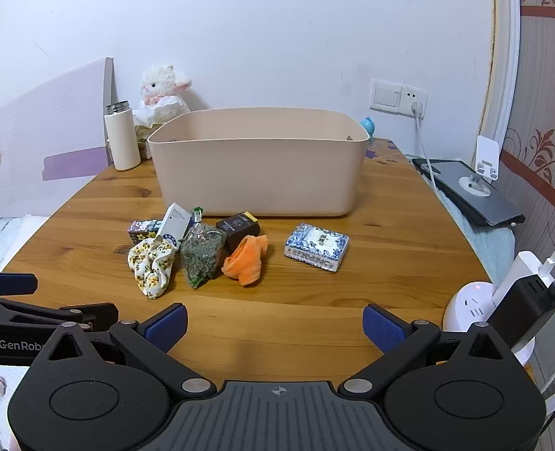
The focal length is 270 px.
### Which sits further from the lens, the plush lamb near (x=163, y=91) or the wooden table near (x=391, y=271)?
plush lamb

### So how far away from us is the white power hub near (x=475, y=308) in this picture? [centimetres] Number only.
21

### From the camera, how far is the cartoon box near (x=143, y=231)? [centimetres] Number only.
33

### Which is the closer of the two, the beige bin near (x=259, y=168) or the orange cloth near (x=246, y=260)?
orange cloth

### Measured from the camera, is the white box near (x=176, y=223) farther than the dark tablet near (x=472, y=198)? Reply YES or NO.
NO.

